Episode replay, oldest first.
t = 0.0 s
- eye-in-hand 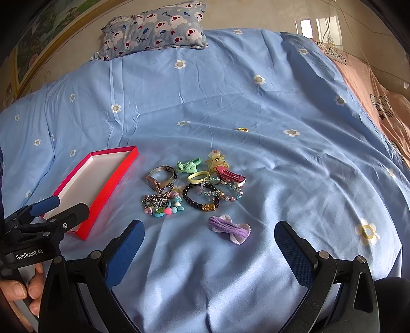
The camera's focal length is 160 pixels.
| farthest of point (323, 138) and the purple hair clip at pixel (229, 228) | point (323, 138) |
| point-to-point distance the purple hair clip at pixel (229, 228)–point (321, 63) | 716 millimetres |
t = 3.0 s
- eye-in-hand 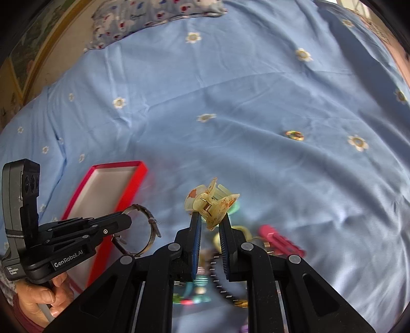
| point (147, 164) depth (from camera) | 327 millimetres |
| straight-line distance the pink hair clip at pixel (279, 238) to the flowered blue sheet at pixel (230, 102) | 321 millimetres |
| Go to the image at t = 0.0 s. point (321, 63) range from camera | 391 millimetres |
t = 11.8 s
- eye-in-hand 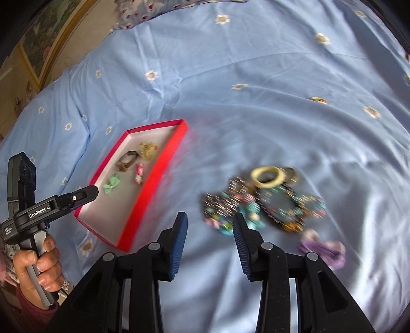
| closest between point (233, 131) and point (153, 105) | point (233, 131) |
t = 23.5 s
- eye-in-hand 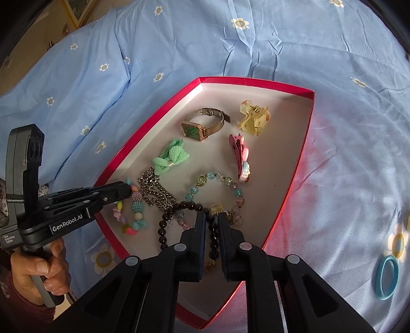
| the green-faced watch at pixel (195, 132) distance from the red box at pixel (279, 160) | 105 millimetres |
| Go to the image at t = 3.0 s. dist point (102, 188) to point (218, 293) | 343 millimetres |
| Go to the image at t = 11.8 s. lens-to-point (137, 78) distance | 465 millimetres |
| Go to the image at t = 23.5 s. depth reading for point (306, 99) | 172 millimetres |
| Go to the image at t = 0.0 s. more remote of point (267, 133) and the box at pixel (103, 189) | point (267, 133) |
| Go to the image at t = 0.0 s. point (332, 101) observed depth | 375 millimetres |
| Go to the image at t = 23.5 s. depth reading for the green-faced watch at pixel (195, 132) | 190 millimetres |
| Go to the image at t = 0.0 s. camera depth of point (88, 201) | 278 millimetres |
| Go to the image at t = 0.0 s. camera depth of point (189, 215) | 216 millimetres |
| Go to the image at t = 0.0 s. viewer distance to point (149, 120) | 549 millimetres |
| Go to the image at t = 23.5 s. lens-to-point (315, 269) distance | 82 millimetres |
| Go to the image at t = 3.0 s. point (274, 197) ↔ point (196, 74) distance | 395 millimetres |
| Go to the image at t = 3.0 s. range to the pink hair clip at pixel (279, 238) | 141 millimetres |
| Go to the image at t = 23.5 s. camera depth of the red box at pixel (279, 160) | 145 millimetres |
